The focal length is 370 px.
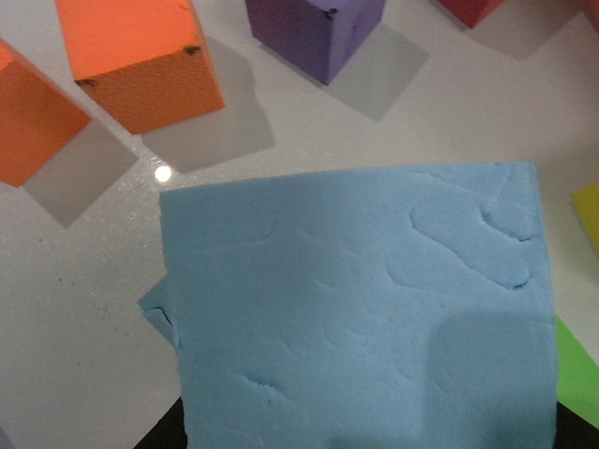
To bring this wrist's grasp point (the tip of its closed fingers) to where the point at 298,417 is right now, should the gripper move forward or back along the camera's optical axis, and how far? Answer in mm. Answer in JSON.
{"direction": "back", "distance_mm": 45}

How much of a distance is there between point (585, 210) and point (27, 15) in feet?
1.193

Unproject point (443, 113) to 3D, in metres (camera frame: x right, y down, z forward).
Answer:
(0.088, -0.071, 0.228)

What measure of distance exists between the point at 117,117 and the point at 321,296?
0.621 feet

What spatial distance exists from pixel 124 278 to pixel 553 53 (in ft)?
0.977

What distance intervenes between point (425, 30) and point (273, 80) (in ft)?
0.339

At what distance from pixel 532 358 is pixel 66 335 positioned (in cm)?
22.9

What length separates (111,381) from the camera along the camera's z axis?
20.4cm

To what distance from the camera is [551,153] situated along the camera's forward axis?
22.3 centimetres

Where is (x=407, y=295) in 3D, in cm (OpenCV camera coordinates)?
(1.7, 1.0, 5.7)

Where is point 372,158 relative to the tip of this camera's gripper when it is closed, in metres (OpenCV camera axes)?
(0.035, -0.064, 0.122)

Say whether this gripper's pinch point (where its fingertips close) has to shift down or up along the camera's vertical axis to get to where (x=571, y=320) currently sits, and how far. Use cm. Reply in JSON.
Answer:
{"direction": "down", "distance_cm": 2.9}

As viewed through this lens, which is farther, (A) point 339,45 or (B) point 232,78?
(B) point 232,78

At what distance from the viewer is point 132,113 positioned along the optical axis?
0.660ft

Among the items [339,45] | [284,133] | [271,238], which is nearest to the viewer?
[271,238]

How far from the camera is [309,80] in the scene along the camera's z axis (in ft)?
0.763

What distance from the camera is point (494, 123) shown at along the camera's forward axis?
0.743 ft

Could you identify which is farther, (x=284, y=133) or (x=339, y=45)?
(x=284, y=133)

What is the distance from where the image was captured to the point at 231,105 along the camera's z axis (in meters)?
0.230

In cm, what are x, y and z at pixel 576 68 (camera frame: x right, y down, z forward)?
(17.4, -10.1, 23.3)

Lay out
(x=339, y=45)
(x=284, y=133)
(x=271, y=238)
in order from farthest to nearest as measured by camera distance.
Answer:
(x=284, y=133) > (x=339, y=45) > (x=271, y=238)

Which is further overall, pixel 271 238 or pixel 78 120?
pixel 78 120

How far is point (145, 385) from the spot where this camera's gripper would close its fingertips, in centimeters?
15.1

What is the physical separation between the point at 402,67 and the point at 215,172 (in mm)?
134

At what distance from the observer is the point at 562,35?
9.33 inches

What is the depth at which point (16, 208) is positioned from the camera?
22.2 centimetres

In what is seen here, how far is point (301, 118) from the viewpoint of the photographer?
0.749 ft
